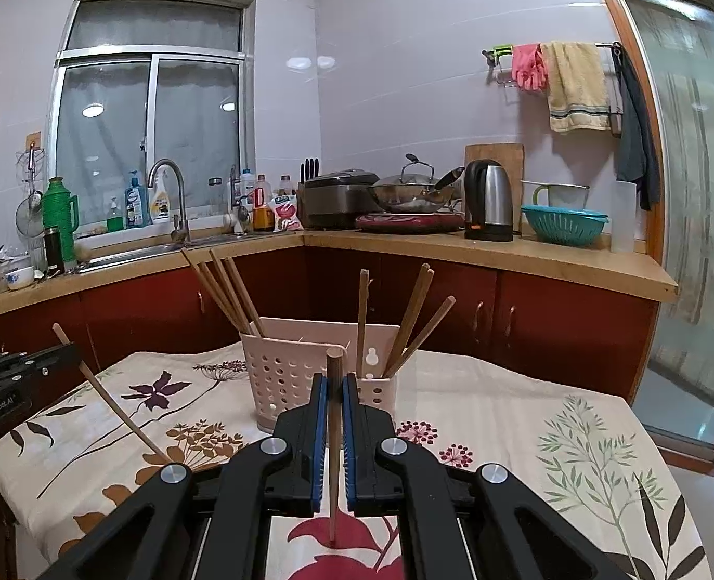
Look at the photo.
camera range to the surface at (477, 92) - 1.080 metres
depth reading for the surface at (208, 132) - 1.499 metres
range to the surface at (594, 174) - 0.848 metres
